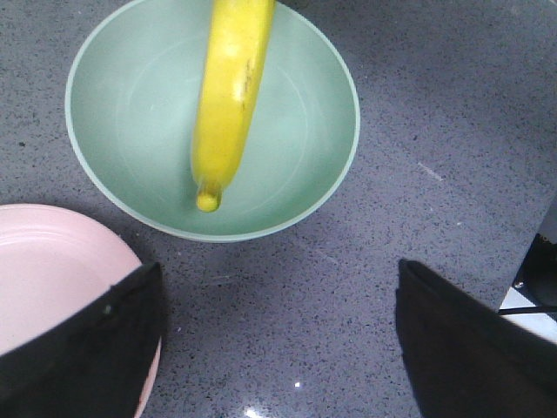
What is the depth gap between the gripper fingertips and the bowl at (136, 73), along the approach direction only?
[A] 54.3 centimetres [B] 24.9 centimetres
B
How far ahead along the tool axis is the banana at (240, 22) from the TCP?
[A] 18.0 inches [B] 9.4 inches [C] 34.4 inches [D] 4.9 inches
B
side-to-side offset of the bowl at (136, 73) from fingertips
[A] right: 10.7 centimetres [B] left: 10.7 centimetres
B
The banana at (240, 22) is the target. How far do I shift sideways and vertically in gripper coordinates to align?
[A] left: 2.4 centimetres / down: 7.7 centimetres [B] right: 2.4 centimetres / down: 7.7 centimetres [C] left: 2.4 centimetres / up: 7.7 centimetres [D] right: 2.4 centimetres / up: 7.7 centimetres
C
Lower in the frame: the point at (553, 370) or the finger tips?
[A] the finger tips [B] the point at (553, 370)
B
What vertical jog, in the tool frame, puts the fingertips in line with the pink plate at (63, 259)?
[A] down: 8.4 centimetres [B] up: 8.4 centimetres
A
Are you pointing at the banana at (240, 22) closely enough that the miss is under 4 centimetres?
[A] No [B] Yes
A
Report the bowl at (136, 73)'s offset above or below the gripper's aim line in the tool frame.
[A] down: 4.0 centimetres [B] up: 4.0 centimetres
B
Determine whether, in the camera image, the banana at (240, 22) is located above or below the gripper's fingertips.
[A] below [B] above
B
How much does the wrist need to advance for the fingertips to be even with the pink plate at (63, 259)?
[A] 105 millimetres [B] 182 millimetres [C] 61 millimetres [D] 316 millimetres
B
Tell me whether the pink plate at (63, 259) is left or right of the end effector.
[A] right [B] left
B
